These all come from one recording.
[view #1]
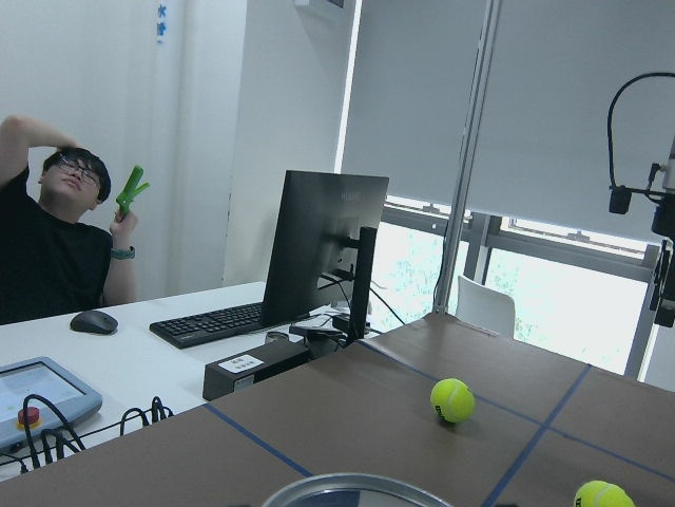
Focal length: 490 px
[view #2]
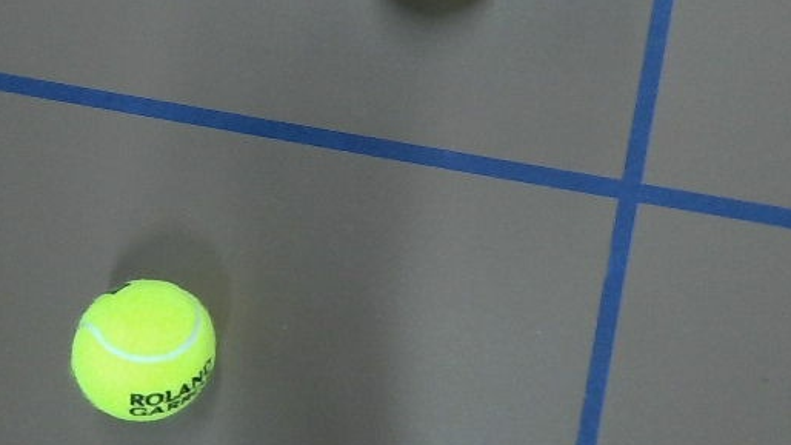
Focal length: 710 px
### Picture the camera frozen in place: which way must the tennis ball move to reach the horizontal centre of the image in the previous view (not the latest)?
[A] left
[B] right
[A]

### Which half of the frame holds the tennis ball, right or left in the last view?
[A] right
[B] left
[B]

